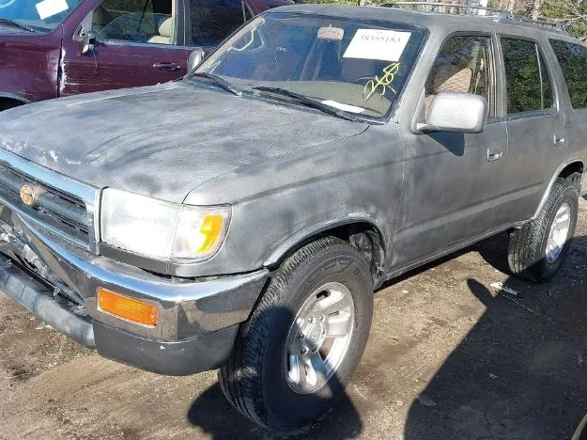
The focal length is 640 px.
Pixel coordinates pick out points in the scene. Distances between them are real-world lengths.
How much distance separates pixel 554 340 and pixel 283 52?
2.62 metres

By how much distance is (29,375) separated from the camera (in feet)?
11.0

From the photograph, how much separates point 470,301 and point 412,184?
1756 mm

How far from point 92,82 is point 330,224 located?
11.2 feet

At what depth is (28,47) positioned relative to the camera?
507 centimetres

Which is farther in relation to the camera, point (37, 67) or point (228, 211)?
point (37, 67)

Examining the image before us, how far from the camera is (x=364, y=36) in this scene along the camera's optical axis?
375cm

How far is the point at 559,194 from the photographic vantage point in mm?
5016

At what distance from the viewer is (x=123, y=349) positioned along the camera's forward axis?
8.33 feet

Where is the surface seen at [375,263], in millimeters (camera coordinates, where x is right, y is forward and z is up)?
(436, 3434, -232)

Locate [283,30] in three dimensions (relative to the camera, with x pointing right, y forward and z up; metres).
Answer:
(-0.07, 4.09, 1.22)

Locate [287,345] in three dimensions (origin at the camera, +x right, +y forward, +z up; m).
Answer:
(-0.02, 2.87, -0.56)

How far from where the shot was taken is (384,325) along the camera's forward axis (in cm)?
426

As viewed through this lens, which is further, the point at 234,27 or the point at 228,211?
the point at 234,27

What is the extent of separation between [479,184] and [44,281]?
2.55 meters

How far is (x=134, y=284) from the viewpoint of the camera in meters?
2.45

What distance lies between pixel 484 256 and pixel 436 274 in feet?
2.68

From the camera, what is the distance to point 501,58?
13.8 feet

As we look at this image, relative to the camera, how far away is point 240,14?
6492mm

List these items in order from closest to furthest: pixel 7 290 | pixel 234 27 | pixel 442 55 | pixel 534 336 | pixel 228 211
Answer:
pixel 228 211
pixel 7 290
pixel 442 55
pixel 534 336
pixel 234 27

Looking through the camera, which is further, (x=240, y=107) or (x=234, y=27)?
(x=234, y=27)

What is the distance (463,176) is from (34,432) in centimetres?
263

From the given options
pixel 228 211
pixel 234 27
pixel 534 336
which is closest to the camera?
pixel 228 211
